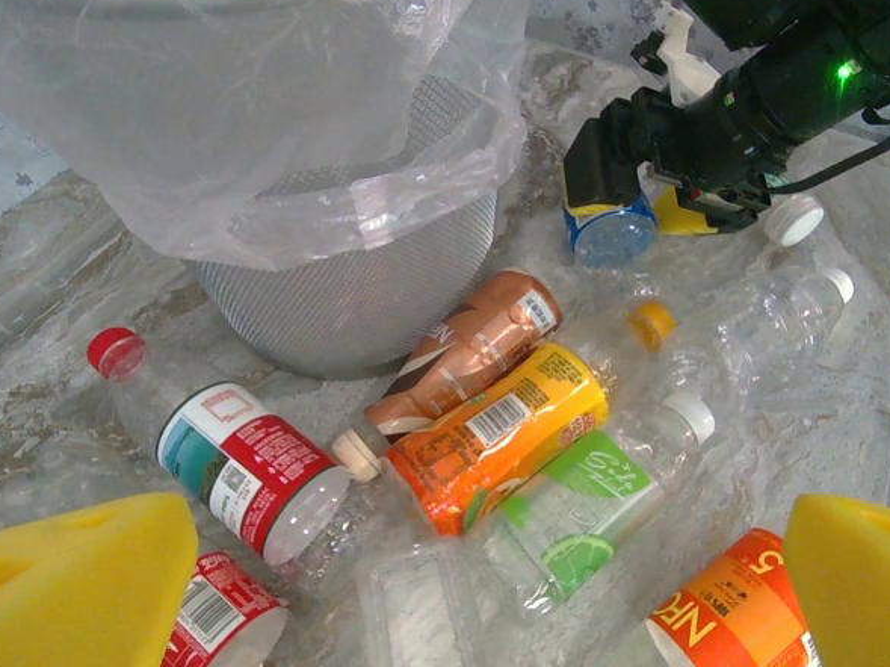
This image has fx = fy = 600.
If you pull the lime-labelled bottle near (594, 493) toward the centre of the photo, on which side of it are you, right or left? left
The gripper is over the red-labelled bottle near (239, 463) and must go to the lime-labelled bottle near (594, 493). Which way across the image should it move, left or right? right
From the viewpoint of someone looking back toward the camera, is the red-labelled bottle near (239, 463) right of the orange-labelled bottle near (496, 425)? yes
